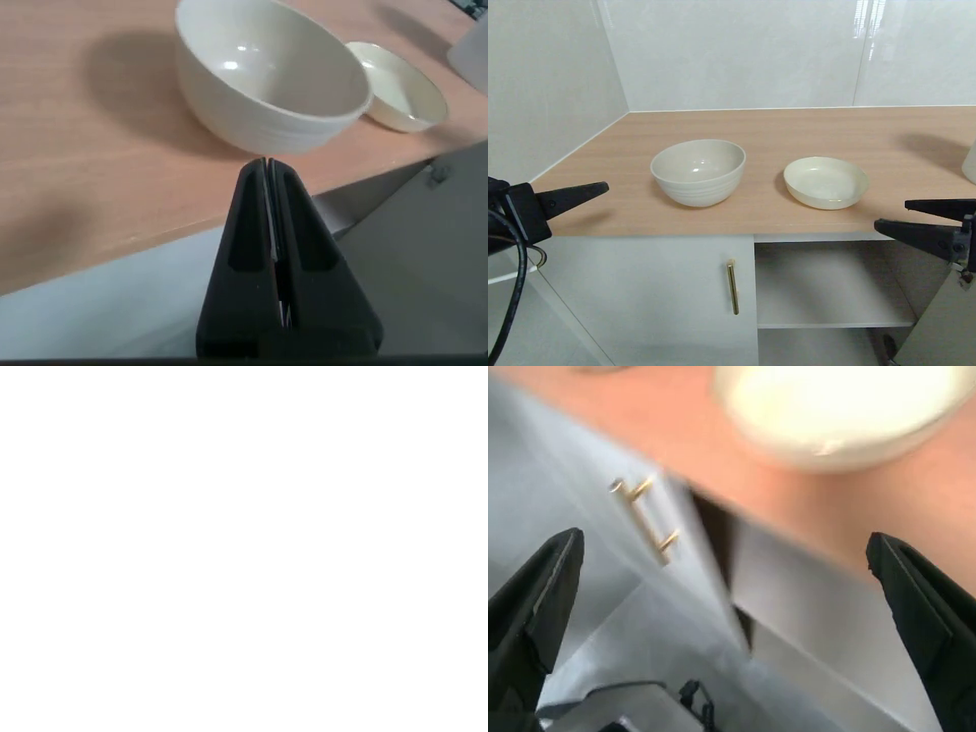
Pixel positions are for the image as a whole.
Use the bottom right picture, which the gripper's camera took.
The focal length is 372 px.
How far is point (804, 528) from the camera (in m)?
0.197
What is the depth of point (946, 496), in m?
0.182
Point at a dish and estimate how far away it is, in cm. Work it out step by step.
Pixel: (851, 398)
Opposite edges: (724, 409), (956, 409)
Span in the image = 956 - 724 = 232 px
True span ≈ 12.8 cm
Depth = focal length * true span / span in the image = 372 * 12.8 / 232 = 20.5 cm
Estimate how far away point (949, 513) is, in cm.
17.8
